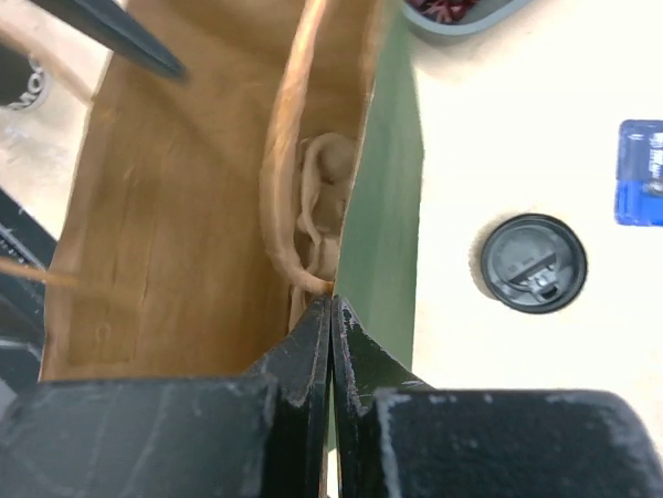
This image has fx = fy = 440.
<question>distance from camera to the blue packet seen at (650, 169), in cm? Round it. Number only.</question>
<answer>42</answer>
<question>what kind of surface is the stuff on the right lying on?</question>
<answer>A plain, pale cream or off-white flat surface.</answer>
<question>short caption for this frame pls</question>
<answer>A dark gripper reaches toward a tan strap at the edge of an upright panel that's brown on one side and green on the other.</answer>
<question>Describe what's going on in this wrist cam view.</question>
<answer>The gripper's dark jaws are at the bottom, with their tips by a tan loop next to a green and brown panel. To the right, a round black lid and a blue packet sit on a pale surface, with part of a grey container at the top. Some blurry thin shapes cross the left side, close to the camera.</answer>
